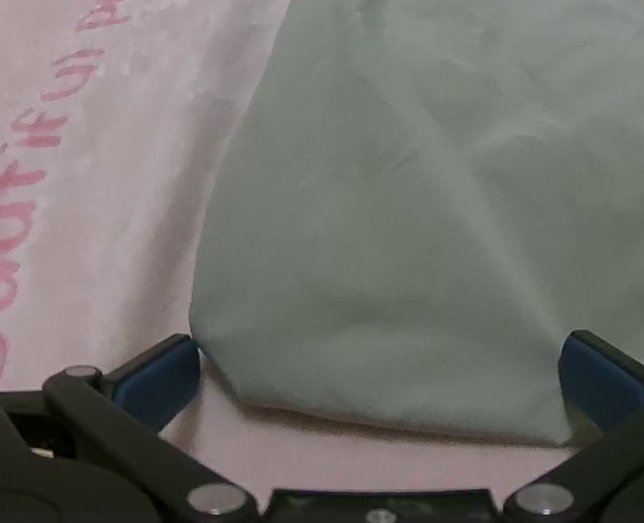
**Give me the depth of point [63, 150]. Tell me briefly.**
The depth is 22.6 cm.

**Give me the depth of point [252, 133]. Tell me briefly.**
The depth is 18.4 cm.

**Give me the depth of point [412, 113]. Tell me briefly.**
The depth is 18.1 cm.

**Give me the depth of point [259, 449]. Tell me briefly.**
The depth is 14.1 cm.

**Give me the depth of point [429, 192]. Tell me briefly.**
The depth is 16.2 cm.

**Give me the depth of point [368, 258]. Tell me briefly.**
The depth is 15.4 cm.

